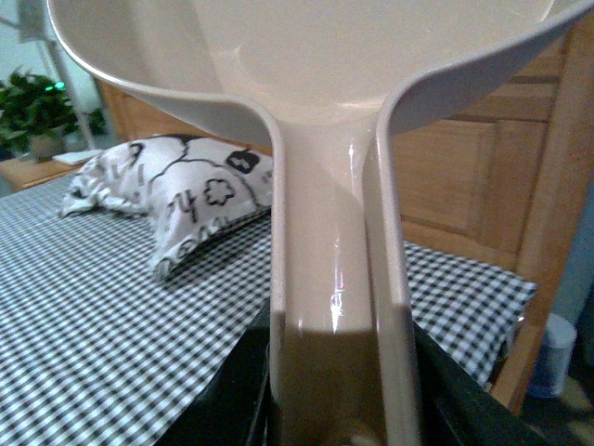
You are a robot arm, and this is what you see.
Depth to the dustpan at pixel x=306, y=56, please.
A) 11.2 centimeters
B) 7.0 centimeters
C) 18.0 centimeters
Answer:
C
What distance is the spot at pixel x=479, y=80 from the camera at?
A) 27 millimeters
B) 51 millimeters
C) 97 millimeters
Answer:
C
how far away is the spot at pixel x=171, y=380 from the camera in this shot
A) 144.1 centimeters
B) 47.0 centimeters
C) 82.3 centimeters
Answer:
B
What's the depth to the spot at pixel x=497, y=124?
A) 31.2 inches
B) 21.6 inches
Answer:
B
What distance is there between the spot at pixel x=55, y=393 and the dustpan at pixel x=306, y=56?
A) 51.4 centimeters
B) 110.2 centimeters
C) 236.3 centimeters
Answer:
A
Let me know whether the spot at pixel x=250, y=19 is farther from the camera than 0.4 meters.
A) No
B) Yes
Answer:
A
